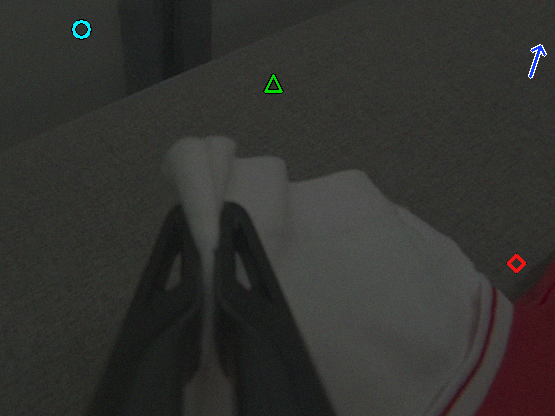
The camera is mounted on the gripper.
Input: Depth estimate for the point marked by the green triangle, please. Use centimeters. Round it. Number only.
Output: 30
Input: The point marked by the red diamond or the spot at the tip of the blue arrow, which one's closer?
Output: point marked by the red diamond
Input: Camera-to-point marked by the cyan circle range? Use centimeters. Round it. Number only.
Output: 51
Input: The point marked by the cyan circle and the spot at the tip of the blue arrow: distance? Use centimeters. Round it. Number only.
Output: 40
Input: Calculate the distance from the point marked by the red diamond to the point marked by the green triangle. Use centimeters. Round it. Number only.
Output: 15
